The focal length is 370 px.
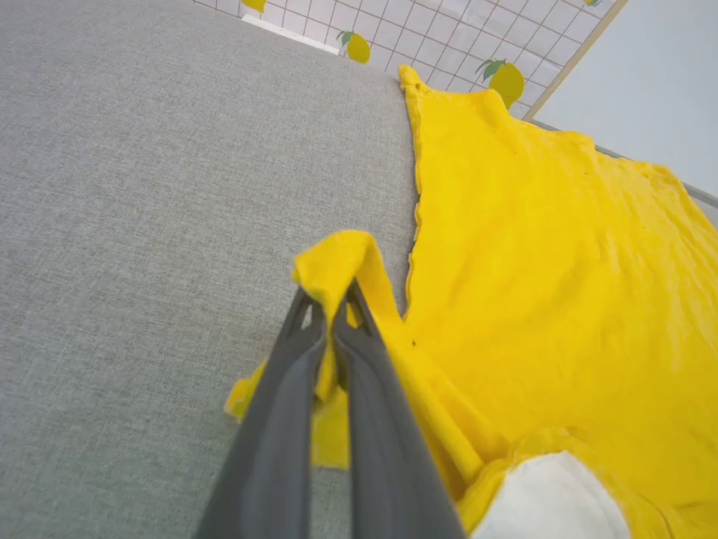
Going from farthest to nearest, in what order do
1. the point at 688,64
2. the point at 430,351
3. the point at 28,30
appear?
the point at 688,64
the point at 28,30
the point at 430,351

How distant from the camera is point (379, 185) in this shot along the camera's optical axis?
24.2 centimetres

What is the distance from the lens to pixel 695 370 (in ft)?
0.780

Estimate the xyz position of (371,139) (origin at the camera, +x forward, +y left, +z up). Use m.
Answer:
(0.267, -0.009, 0.096)

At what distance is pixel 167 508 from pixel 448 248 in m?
0.185

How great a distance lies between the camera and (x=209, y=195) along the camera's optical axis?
19.1 cm

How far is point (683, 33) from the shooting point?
87.1 centimetres

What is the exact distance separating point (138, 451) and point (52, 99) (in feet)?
0.691

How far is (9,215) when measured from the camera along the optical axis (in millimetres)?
149

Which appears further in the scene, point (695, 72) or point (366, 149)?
point (695, 72)

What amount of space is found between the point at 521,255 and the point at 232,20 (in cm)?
32.1

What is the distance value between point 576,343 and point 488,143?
0.181 meters

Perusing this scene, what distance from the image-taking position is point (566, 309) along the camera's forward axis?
22.6 centimetres

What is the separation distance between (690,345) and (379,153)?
0.235 meters

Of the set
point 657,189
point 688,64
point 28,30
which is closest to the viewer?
point 28,30

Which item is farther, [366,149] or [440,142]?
[440,142]

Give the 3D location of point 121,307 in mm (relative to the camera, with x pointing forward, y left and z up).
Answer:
(148, 103, -17)

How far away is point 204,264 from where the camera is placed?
0.171 meters

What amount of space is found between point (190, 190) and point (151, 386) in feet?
0.341

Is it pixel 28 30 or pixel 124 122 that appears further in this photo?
pixel 28 30

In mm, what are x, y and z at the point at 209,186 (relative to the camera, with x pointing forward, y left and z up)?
(195, 83, 47)

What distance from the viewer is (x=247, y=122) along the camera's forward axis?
23.3 centimetres

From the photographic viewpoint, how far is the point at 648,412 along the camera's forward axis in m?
0.211
